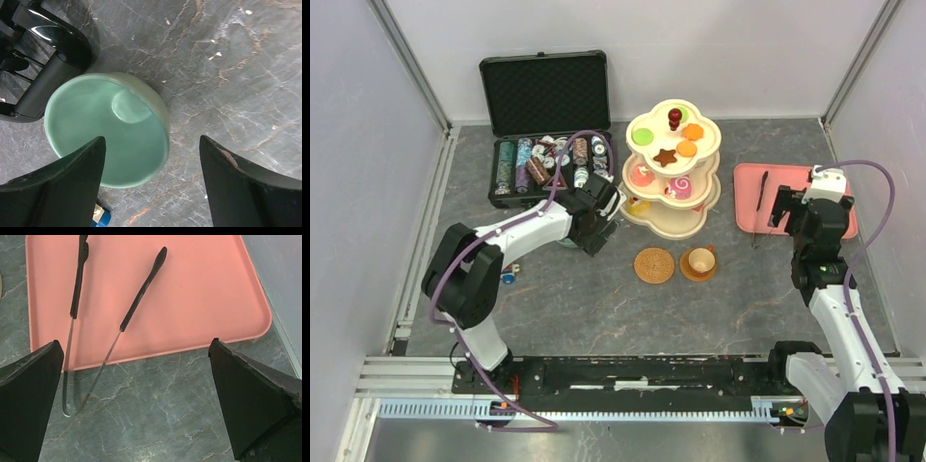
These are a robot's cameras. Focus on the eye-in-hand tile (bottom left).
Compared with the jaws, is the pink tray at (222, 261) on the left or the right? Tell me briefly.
The pink tray at (222, 261)? right.
